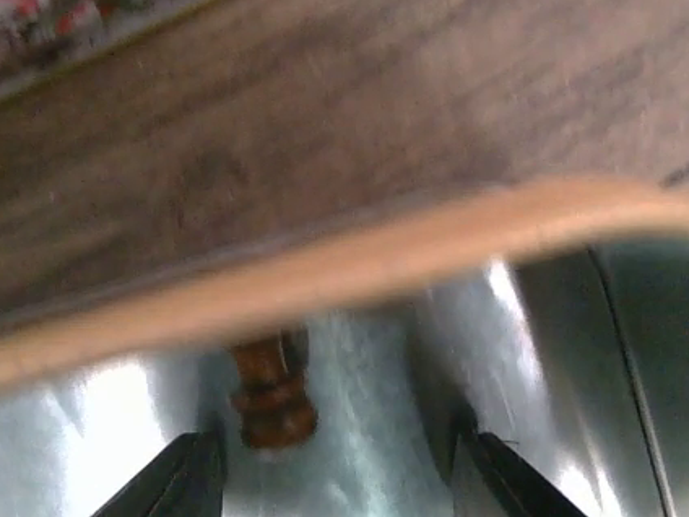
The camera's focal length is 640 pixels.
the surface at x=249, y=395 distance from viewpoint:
97mm
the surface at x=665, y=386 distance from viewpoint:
99mm
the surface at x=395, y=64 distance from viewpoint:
98mm
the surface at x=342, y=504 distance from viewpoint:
103mm
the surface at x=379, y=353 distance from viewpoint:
100mm
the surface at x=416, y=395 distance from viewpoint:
101mm
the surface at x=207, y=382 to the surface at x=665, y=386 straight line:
71mm
